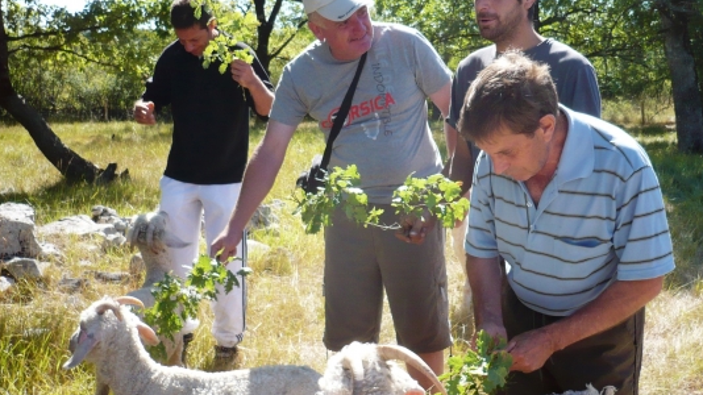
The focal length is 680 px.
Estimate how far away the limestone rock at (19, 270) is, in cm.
611.7
